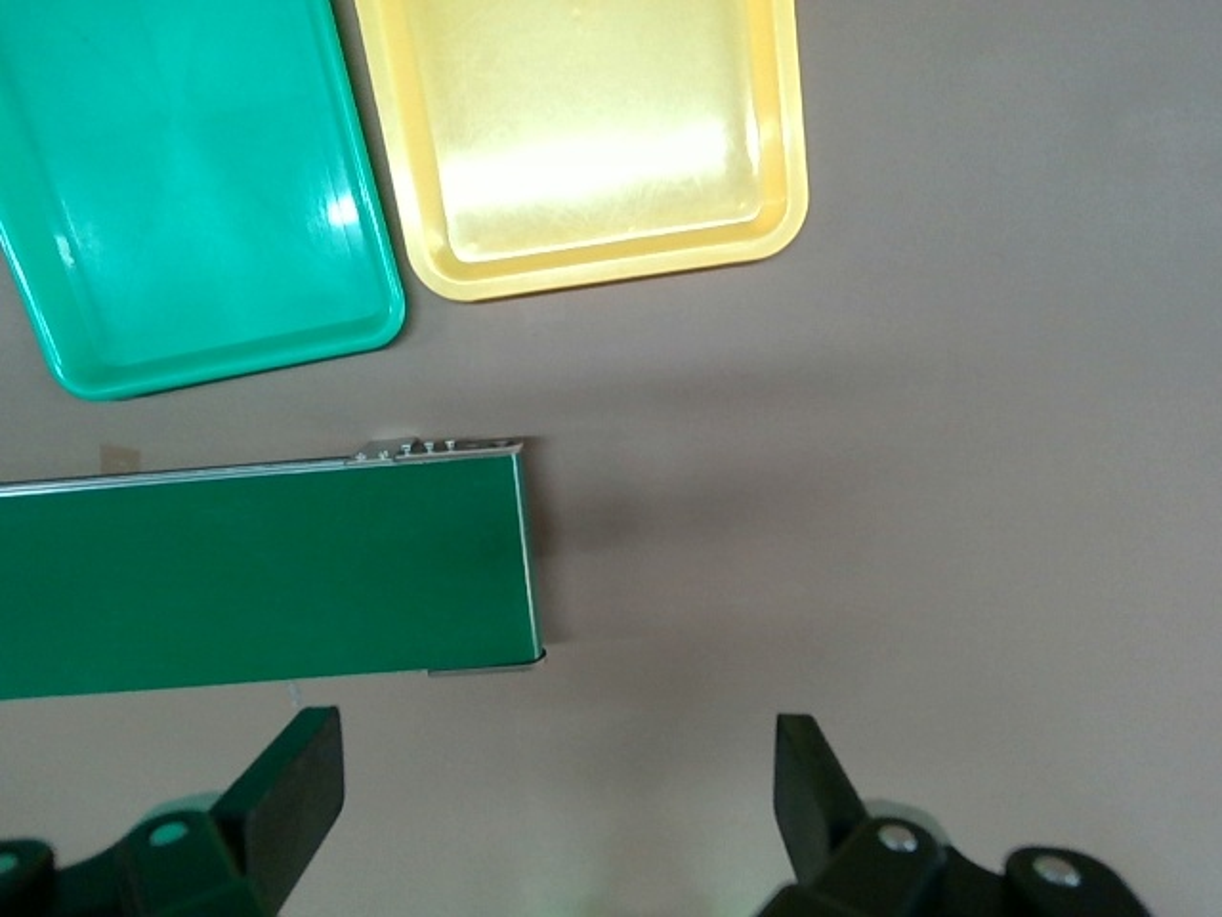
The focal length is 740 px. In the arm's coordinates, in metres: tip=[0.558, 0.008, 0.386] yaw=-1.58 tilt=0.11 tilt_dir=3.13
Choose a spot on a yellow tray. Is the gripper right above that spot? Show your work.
Yellow tray: at (579, 142)
Spot straight below the gripper: (595, 424)
Error right in the image ≈ -0.008 m
Error up in the image ≈ 0.194 m
Image right, in the arm's axes = (cos(yaw), sin(yaw)) = (cos(-1.58), sin(-1.58)) = (-0.009, -1.000)
Image up, in the arm's axes = (-sin(yaw), cos(yaw)) = (1.000, -0.009)
Move = error right · image right + error up · image up = -0.008 · (-0.009, -1.000) + 0.194 · (1.000, -0.009) = (0.194, 0.006) m
Goal = tip + move = (0.558, 0.008) + (0.194, 0.006) = (0.752, 0.014) m
Distance to move = √(0.194² + 0.006²) = 0.194 m
Lined up (within 0.02 m)? 0.194 ≥ 0.02, so no
